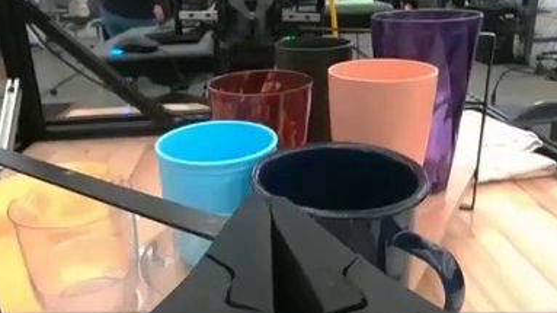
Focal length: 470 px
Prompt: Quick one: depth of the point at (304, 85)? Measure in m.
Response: The point at (304, 85) sits about 0.392 m away.

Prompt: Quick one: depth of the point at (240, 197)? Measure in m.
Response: The point at (240, 197) sits about 0.309 m away.

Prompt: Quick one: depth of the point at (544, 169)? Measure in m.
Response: The point at (544, 169) sits about 0.583 m away.

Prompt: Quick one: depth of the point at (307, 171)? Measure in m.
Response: The point at (307, 171) sits about 0.328 m away.

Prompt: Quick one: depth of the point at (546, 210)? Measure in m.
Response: The point at (546, 210) sits about 0.508 m away.

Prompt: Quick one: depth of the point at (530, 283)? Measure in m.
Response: The point at (530, 283) sits about 0.402 m away.

